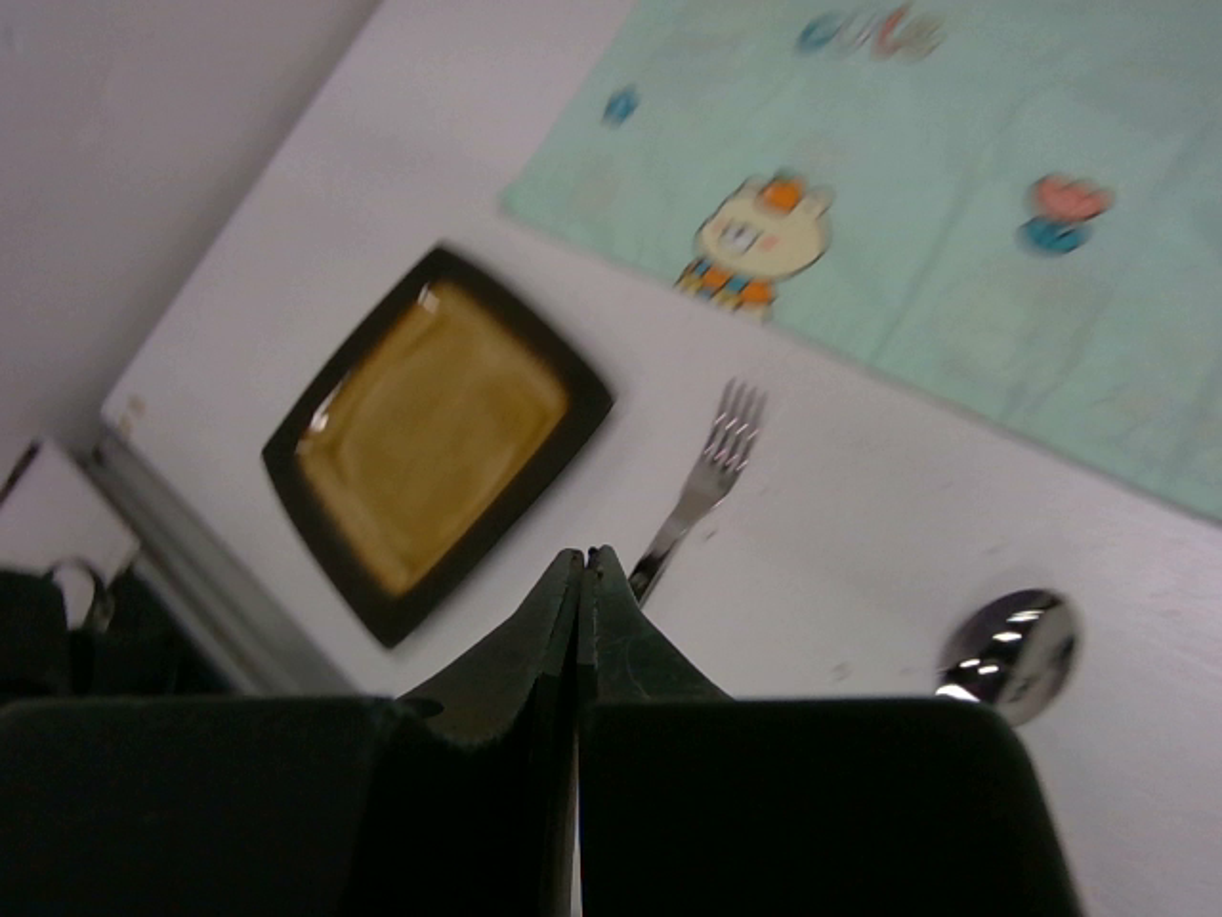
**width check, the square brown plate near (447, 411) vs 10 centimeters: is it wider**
yep

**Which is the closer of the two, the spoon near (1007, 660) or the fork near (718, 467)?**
spoon

